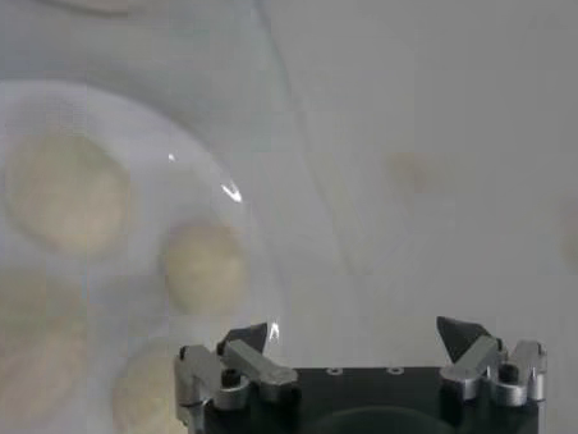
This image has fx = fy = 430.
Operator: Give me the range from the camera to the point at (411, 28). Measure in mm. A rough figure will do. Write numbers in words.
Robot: five hundred thirty-seven millimetres
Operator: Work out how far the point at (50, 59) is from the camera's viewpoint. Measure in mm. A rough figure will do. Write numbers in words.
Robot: three hundred sixty-eight millimetres
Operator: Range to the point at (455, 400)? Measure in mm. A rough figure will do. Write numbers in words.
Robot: one hundred forty-four millimetres
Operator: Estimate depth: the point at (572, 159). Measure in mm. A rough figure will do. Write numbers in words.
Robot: four hundred fifty-three millimetres
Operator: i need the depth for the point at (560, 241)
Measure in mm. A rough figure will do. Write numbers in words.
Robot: four hundred sixty-eight millimetres
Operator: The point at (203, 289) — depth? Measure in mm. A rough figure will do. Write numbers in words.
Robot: three hundred ninety-eight millimetres
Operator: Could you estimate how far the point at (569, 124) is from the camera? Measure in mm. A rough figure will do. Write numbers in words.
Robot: four hundred fifty-two millimetres
